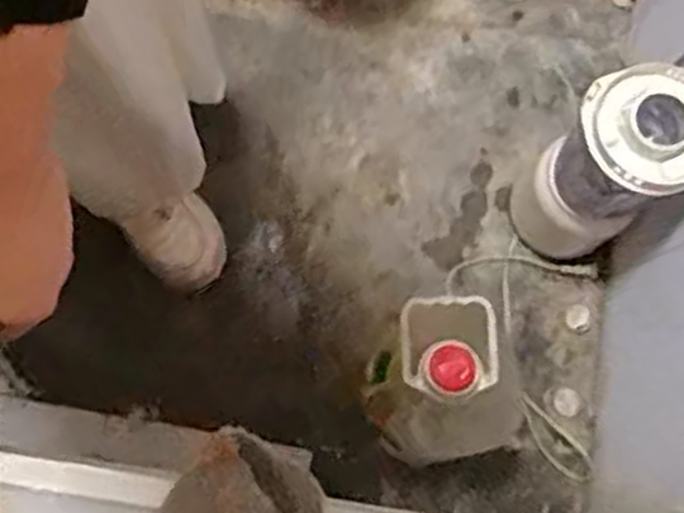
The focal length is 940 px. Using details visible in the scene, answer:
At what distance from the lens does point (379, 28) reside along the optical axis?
49.51 inches

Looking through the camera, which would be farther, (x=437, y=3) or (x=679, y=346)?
(x=437, y=3)

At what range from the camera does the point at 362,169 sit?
1.229m

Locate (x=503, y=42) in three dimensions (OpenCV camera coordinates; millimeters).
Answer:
(216, -290, 1255)

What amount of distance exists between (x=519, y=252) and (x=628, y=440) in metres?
0.252

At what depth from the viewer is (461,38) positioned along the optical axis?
4.083ft

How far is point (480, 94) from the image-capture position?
123.6 cm

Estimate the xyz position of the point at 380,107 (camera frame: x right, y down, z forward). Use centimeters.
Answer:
(5.1, -20.3, 125.5)

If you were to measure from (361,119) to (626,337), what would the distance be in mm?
431

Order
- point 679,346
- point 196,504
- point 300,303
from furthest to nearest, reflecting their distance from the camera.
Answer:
1. point 300,303
2. point 679,346
3. point 196,504

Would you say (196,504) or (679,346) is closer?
(196,504)

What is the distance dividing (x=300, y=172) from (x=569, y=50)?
396 millimetres

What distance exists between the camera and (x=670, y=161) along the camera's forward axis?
0.888 metres

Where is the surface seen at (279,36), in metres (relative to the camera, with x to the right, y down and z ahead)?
(-0.087, -0.304, 1.265)

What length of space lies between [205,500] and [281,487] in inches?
1.22

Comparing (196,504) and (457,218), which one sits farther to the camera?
(457,218)

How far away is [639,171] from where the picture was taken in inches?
34.21

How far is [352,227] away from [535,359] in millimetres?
276

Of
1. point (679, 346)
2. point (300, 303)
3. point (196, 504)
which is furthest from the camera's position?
point (300, 303)

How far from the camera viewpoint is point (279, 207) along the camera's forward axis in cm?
122.1

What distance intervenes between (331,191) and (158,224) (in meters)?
0.241

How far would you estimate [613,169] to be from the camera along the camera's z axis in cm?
87.6

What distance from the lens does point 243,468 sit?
380 millimetres
